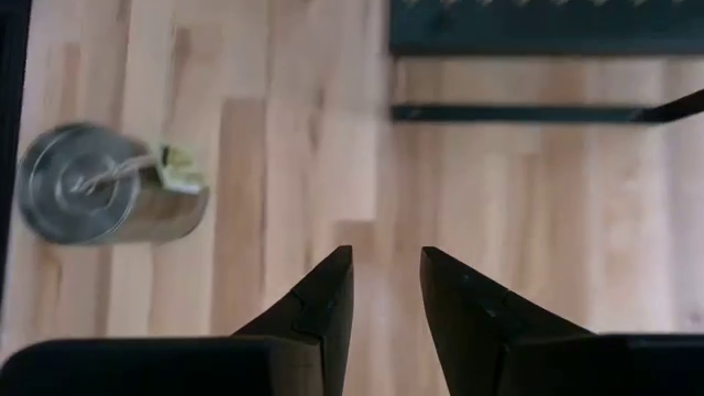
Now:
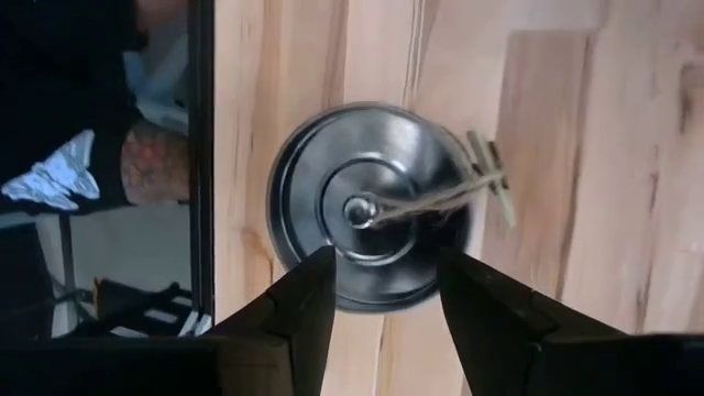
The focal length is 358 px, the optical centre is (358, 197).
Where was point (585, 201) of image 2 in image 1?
[271, 196]
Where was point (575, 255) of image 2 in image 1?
[270, 231]
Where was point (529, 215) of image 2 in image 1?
[240, 207]
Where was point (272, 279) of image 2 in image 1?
[61, 285]
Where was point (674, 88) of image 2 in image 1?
[307, 128]
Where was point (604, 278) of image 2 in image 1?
[287, 244]
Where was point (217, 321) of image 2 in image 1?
[2, 335]
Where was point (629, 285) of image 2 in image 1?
[302, 246]
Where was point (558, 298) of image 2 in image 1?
[262, 261]
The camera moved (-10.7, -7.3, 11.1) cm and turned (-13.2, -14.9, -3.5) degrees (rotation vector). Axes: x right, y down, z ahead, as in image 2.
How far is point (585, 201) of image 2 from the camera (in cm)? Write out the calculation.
Same point in image 1: (271, 196)
Lens distortion: small
With the camera's turn undone = (271, 196) rotated by (13.2, 14.9, 3.5) degrees = (368, 110)
Disparity in x = 368 - 585 = -217 px
Pixels from centre = 368 - 358 = 10 px
Depth = (focal length * move right - pixels from centre * move ahead) / disparity = (358 * (-10.7) - 10 * 11.1) / (-217) = (-3830.6 - 111) / (-217) = -3941.6 / (-217) = 18.2 cm
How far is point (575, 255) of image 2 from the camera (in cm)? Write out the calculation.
Same point in image 1: (270, 231)
Lens distortion: small
With the camera's turn undone = (270, 231) rotated by (13.2, 14.9, 3.5) degrees = (366, 145)
Disparity in x = 366 - 575 = -209 px
Pixels from centre = 366 - 358 = 8 px
Depth = (focal length * move right - pixels from centre * move ahead) / disparity = (358 * (-10.7) - 8 * 11.1) / (-209) = (-3830.6 - 88.8) / (-209) = -3919.4 / (-209) = 18.8 cm
